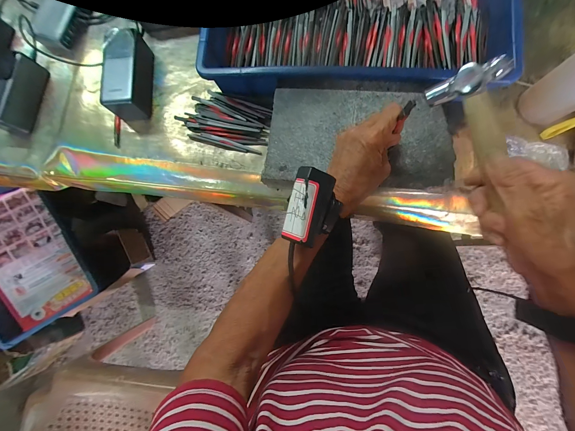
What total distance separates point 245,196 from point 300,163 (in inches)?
5.08

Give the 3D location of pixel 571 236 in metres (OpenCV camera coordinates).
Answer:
(0.203, 0.015, 0.181)

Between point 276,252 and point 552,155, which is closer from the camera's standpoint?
point 276,252

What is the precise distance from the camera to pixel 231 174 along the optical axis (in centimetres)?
41.0

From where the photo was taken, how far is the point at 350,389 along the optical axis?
23.5cm

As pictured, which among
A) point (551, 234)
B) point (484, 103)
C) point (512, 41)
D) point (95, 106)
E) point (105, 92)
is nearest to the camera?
point (551, 234)

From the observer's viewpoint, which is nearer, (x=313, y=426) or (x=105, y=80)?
(x=313, y=426)

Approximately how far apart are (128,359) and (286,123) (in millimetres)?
989

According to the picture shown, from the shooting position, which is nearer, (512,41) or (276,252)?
(276,252)

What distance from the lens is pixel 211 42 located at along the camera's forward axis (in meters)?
0.365

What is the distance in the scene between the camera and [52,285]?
0.777m

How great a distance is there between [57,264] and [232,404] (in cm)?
87.6

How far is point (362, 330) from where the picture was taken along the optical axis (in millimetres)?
310

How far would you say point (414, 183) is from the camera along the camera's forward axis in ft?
1.071

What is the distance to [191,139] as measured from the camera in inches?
16.21

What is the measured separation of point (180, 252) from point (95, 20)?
0.687 m

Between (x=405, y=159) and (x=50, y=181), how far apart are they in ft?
1.953

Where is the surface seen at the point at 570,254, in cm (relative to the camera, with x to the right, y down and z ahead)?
(20.0, 2.8, 17.9)

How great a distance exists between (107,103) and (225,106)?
0.173 m

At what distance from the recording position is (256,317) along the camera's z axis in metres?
0.241

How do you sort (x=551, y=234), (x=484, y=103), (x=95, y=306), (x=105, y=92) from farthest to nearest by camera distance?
(x=95, y=306)
(x=105, y=92)
(x=484, y=103)
(x=551, y=234)

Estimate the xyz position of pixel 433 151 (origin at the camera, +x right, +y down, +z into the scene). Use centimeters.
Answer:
(19.1, -8.4, 32.9)

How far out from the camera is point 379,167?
254 millimetres
